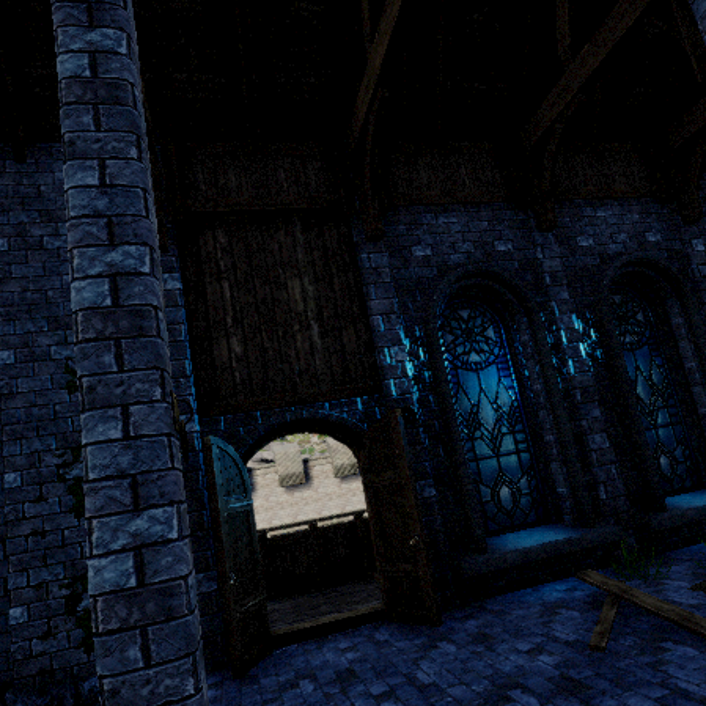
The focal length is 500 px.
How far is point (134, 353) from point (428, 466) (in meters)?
4.83

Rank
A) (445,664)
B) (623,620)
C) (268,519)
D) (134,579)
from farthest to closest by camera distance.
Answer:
1. (268,519)
2. (623,620)
3. (445,664)
4. (134,579)

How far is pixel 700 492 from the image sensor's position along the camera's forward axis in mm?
8061

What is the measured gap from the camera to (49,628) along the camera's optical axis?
5454 millimetres

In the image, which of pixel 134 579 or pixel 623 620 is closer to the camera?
pixel 134 579

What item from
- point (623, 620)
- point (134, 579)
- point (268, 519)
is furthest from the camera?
point (268, 519)

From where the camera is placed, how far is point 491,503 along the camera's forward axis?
7.40 m

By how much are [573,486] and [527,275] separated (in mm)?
3373

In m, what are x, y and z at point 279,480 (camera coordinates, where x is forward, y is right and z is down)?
(26.05, -3.88, 6.79)

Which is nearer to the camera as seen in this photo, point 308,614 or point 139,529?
point 139,529

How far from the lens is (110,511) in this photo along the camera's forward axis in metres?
2.67

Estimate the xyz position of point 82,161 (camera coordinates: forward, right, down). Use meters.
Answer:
(3.23, -1.67, -1.17)

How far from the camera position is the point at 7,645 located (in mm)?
5326

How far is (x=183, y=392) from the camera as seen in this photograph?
6465 mm

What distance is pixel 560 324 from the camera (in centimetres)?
802

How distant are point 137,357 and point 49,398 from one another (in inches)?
161

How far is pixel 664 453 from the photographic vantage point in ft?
27.2

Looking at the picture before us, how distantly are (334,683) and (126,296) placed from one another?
13.2 feet

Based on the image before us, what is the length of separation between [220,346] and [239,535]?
8.21 feet

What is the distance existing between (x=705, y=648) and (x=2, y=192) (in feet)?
30.2

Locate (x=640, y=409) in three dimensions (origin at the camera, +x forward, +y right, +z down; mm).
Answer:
(8449, 4887, 992)

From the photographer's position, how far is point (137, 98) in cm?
354

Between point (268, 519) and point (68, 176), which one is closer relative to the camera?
point (68, 176)
